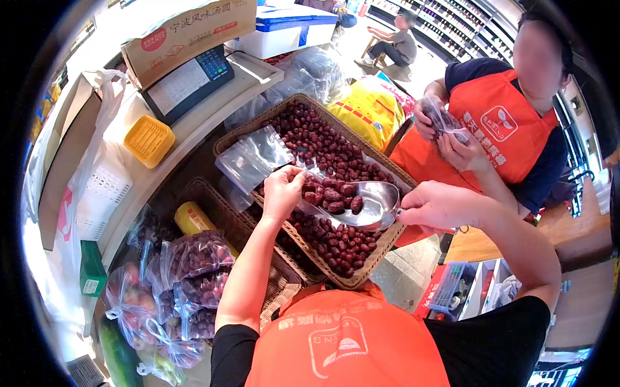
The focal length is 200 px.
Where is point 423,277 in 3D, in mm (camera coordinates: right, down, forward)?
(791, 549, 1351)

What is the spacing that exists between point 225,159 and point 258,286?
392mm

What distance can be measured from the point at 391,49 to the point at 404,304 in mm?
2551

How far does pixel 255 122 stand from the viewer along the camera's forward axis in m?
0.57

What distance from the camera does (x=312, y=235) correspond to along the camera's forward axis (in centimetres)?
53.1

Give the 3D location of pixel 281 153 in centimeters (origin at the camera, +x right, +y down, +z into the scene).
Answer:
(-12.9, -16.8, 58.3)

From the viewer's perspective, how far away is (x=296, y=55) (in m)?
0.65

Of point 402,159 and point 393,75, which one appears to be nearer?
point 402,159

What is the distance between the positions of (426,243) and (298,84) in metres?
1.46

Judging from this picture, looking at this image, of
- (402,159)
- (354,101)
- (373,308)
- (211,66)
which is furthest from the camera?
(354,101)

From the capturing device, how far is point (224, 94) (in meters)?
0.46

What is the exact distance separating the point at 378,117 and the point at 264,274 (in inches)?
28.84

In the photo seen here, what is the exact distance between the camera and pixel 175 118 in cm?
40.5

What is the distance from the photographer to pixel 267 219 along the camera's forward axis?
0.31 m

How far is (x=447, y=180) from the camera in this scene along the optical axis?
0.48 meters

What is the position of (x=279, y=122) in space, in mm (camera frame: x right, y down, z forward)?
(-148, -289, 615)

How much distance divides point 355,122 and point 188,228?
70.0cm

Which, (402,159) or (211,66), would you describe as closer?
(211,66)

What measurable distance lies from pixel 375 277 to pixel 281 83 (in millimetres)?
1273

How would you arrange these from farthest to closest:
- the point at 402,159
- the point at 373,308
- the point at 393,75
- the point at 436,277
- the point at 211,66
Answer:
1. the point at 393,75
2. the point at 436,277
3. the point at 402,159
4. the point at 211,66
5. the point at 373,308

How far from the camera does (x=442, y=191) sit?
0.20m

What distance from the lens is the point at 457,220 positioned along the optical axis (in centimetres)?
19.4

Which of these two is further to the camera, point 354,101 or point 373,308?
point 354,101
